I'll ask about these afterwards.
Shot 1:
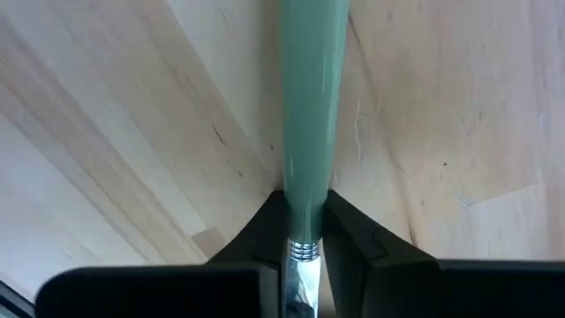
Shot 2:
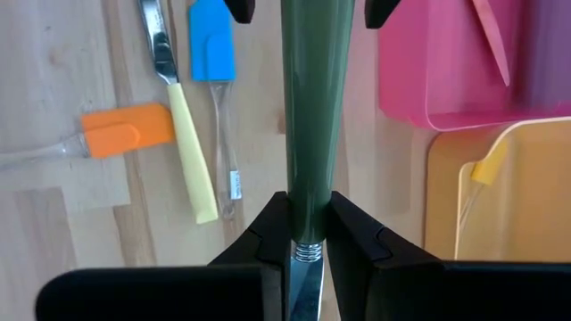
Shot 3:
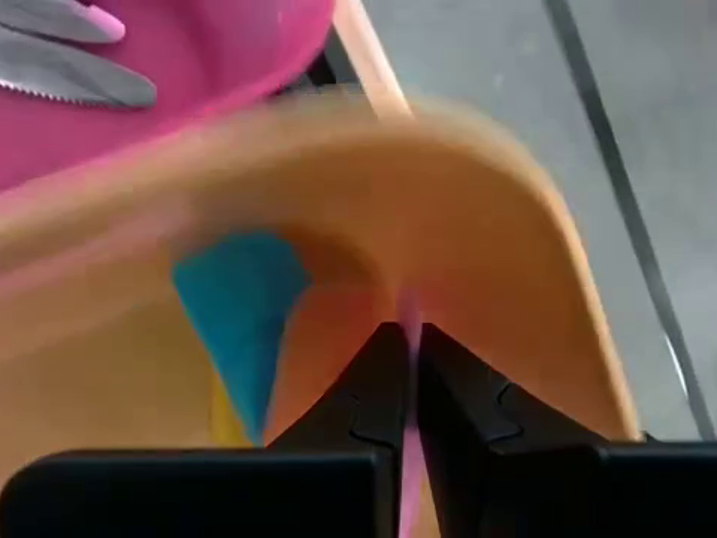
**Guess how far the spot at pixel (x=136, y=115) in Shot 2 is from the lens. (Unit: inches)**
The depth is 8.4 inches.

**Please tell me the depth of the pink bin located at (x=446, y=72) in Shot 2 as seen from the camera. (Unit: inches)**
Maybe 11.5 inches.

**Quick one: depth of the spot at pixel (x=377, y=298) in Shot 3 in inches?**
Roughly 4.6 inches from the viewpoint.

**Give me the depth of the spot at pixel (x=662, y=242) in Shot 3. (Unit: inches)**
Maybe 61.4 inches.

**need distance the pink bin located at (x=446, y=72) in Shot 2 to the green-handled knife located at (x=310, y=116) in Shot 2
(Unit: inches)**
Roughly 10.9 inches.

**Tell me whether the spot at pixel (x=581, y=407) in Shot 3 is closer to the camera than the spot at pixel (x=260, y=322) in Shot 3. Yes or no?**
yes

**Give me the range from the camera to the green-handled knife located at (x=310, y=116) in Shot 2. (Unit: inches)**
About 3.1 inches from the camera.

